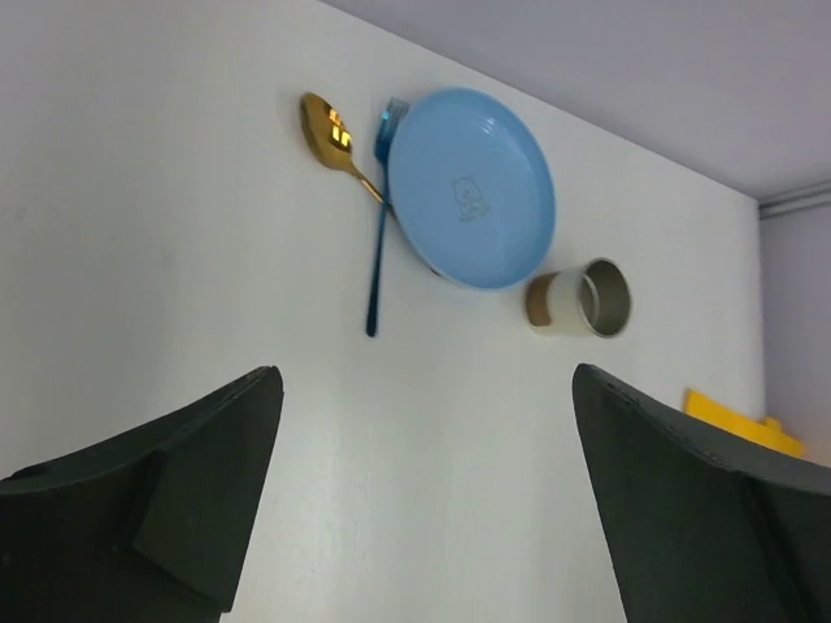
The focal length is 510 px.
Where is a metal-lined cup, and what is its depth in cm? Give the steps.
Position in the image: (581, 300)
Endpoints: (526, 316), (629, 293)
Size in pixels = √((629 − 526)² + (316 − 293)²) = 106 px
True size ≈ 10.4 cm
Depth = focal length × true size ÷ size in pixels = 510 × 10.4 ÷ 106 = 50.0 cm
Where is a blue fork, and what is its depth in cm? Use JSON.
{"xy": [378, 234], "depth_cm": 45.8}
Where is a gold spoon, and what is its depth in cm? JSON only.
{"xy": [331, 136], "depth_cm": 41.7}
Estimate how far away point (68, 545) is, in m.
0.062
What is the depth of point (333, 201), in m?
0.437
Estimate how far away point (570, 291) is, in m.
0.487
